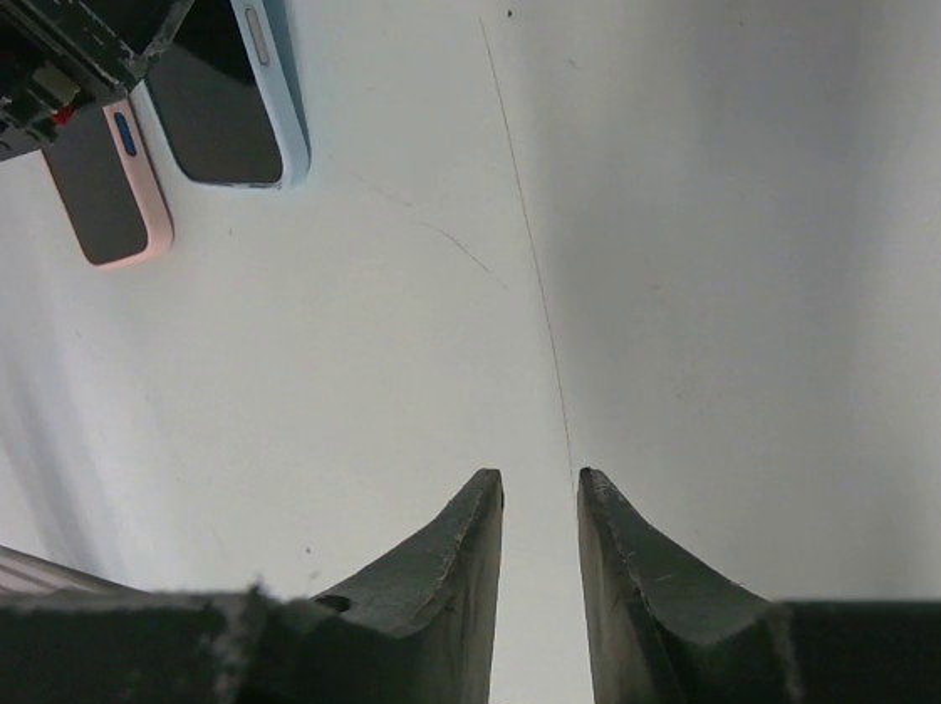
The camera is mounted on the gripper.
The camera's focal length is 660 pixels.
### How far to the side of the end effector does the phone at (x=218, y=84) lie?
0.121 m left

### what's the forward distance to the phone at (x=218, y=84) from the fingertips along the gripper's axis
0.168 m

